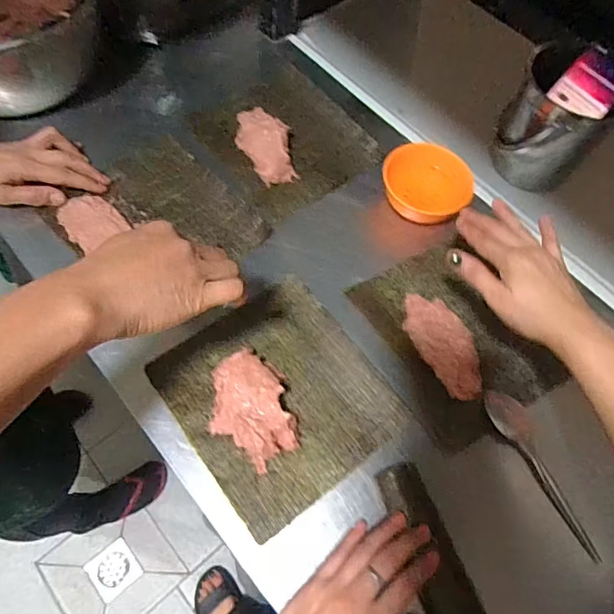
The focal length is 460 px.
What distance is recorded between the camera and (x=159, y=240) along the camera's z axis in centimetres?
32.8

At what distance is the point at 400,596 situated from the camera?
1.190 ft

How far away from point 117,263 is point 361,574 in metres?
0.30

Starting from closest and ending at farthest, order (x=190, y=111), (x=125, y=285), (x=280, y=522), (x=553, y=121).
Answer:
(x=125, y=285)
(x=280, y=522)
(x=553, y=121)
(x=190, y=111)

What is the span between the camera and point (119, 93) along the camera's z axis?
623 mm

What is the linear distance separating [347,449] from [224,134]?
420 mm

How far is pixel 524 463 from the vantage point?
1.493 ft

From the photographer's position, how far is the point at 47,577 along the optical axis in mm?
1049

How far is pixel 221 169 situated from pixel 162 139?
3.50 inches

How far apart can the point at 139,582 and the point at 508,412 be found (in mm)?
1002

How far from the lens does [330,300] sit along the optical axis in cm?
51.0

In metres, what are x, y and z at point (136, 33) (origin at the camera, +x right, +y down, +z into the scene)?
(-0.231, -0.370, 0.628)

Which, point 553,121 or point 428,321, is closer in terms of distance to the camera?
point 428,321

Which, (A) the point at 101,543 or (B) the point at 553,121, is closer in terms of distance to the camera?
(B) the point at 553,121

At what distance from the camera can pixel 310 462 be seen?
1.431 feet

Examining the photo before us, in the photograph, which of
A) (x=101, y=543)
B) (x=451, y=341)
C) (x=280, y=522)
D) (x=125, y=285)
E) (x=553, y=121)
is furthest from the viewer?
(x=101, y=543)

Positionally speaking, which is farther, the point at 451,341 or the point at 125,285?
the point at 451,341

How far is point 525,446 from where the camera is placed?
0.46 meters

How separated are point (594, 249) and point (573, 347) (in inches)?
12.44

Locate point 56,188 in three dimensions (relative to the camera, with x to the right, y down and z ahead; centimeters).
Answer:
(-28.2, -13.4, 52.4)

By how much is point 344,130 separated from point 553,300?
1.190 feet

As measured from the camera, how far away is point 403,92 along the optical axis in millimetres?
685

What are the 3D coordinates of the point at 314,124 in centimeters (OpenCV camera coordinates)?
(1.0, -24.3, 61.6)
